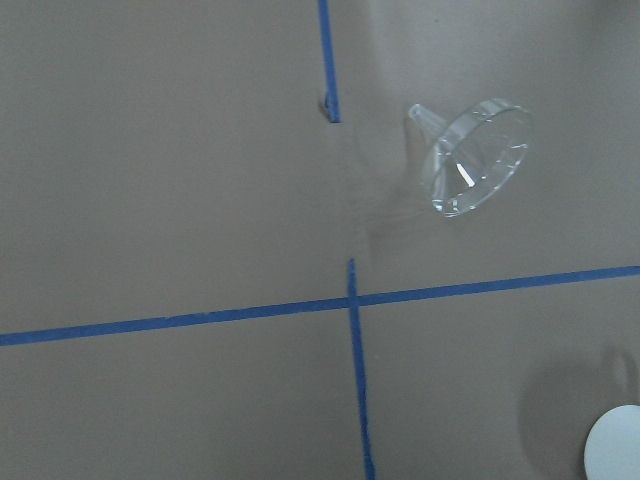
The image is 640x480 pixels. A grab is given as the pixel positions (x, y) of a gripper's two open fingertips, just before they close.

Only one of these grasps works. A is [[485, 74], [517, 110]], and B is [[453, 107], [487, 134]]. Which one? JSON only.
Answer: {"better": "B", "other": "misses"}

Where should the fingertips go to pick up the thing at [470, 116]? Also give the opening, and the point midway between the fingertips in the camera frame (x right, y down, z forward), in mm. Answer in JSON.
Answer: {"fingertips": [[459, 101], [486, 135]], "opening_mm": 44, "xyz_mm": [155, -125, 469]}

